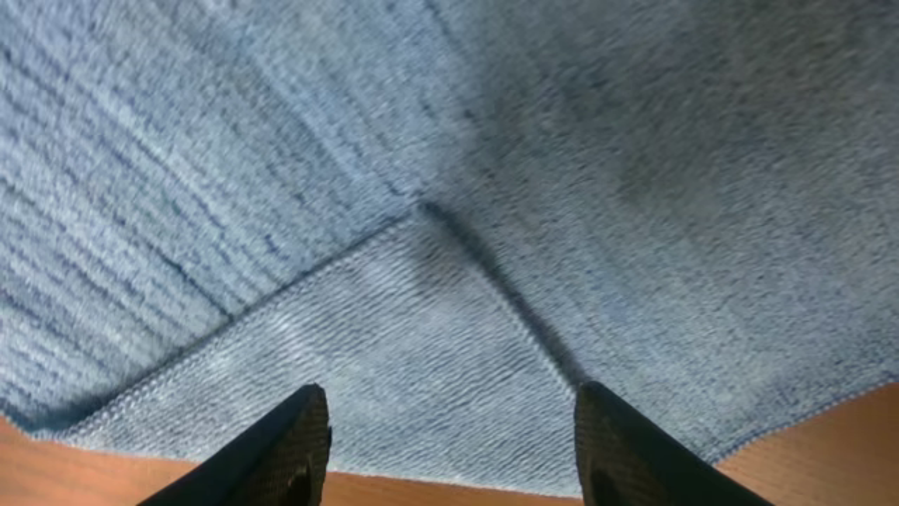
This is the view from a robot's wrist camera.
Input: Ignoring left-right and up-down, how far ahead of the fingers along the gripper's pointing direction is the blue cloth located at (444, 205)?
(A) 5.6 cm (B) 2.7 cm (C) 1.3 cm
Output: A
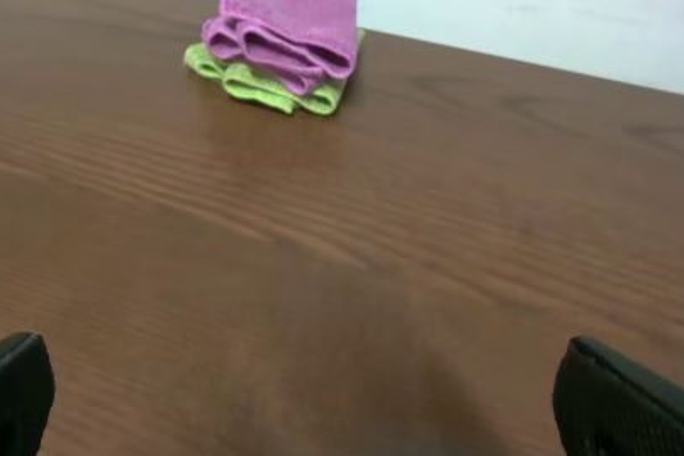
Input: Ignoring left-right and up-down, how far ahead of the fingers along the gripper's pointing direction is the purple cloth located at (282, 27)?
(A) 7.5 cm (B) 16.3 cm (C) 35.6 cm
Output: C
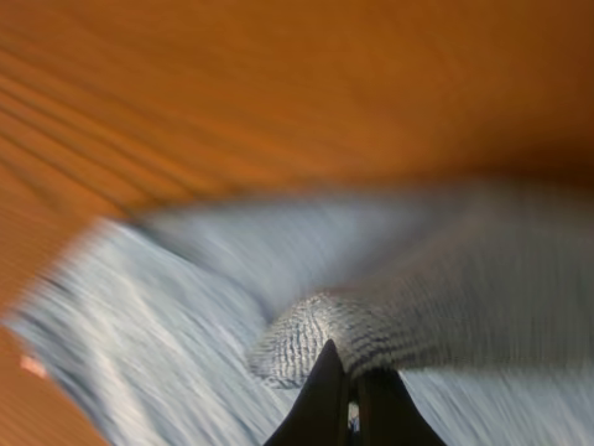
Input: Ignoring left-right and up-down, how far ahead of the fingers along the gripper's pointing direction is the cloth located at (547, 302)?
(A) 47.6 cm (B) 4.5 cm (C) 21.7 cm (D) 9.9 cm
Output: B
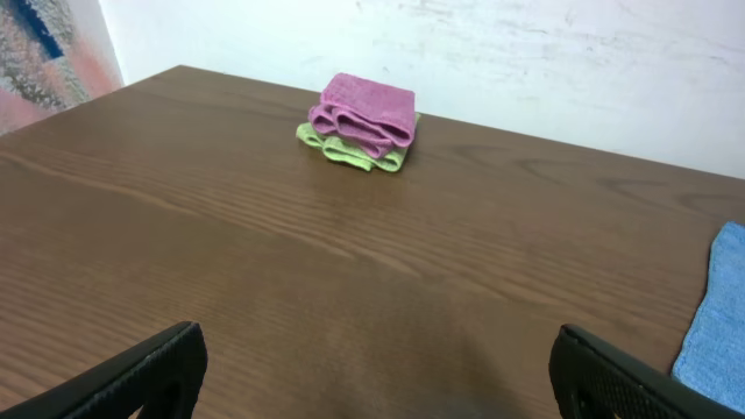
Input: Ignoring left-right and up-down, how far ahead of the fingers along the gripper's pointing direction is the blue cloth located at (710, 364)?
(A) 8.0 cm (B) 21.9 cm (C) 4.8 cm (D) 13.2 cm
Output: D
